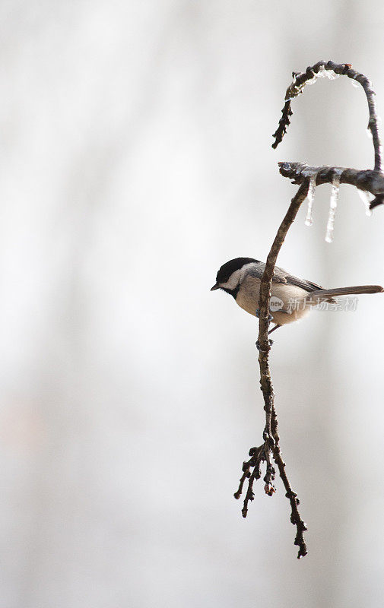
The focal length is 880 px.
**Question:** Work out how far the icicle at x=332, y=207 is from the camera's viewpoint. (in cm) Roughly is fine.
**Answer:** 57 centimeters.

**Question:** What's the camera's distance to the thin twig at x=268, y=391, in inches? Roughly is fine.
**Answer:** 24 inches.

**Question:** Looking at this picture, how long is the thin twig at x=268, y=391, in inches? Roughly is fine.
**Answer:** 10 inches.

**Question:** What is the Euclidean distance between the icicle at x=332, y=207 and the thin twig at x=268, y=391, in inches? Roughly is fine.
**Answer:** 5 inches.

